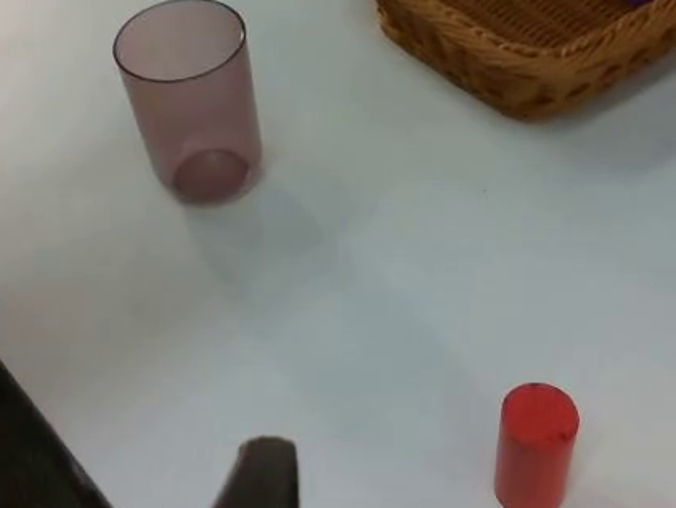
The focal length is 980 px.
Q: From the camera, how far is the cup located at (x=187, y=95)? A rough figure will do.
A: 48cm
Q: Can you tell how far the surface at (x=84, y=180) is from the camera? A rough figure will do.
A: 57cm
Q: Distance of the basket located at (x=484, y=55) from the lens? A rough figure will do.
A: 52cm
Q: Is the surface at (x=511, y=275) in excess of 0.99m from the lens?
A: no
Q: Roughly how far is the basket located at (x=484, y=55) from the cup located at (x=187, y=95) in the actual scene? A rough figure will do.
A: 16cm
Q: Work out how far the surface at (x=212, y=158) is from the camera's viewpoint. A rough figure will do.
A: 52cm
